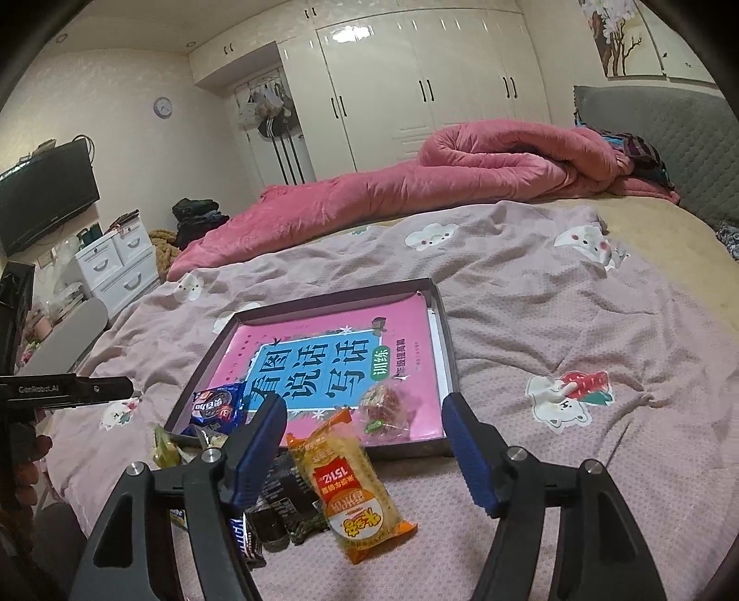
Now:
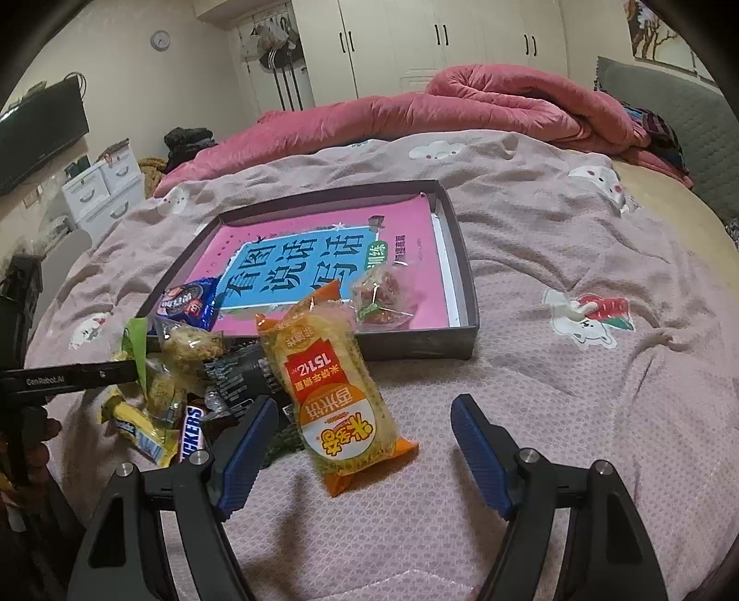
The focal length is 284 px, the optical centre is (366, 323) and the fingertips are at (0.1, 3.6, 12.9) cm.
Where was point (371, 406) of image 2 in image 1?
[379, 502]
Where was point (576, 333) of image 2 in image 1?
[552, 418]
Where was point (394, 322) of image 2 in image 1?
[395, 435]
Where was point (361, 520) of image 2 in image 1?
[376, 580]
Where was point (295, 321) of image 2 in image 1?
[318, 444]
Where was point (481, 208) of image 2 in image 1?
[471, 304]
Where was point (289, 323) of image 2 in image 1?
[314, 445]
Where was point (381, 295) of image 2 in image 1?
[384, 412]
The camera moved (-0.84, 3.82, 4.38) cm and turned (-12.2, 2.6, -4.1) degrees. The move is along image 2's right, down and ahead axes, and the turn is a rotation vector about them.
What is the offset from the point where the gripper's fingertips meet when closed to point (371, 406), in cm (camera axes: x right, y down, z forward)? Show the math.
Match in image 1: (379, 502)
Lens distortion: too large to triangulate
Depth ≈ 12.4 cm
Right of the camera ≈ 0.2 cm
Down from the camera ≈ 3.8 cm
Offset = (right, down, depth) − fingertips = (0.2, 3.8, 12.4) − (0.1, 3.6, 12.9) = (0.1, 0.2, -0.5) cm
Between the fingers? yes
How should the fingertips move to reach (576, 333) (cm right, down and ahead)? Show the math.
Match in image 1: (552, 418)
Lens distortion: too large to triangulate
Depth ≈ 15.8 cm
Right of the camera ≈ 14.6 cm
Down from the camera ≈ 0.7 cm
Offset = (right, down, depth) − fingertips = (14.6, 0.7, 15.8) − (0.1, 3.6, 12.9) = (14.5, -2.9, 2.9) cm
Between the fingers? no
